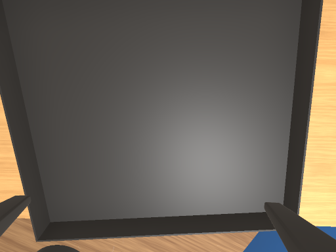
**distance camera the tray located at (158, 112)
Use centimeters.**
28.4 centimetres

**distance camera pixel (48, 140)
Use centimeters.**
29.3 centimetres

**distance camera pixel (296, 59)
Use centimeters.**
26.8 centimetres

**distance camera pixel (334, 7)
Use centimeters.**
25.6 centimetres

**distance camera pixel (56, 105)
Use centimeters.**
28.1 centimetres

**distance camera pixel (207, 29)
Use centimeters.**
25.9 centimetres

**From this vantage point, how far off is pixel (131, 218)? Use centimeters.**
32.3 centimetres

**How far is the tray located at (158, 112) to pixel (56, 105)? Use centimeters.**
11.7 centimetres

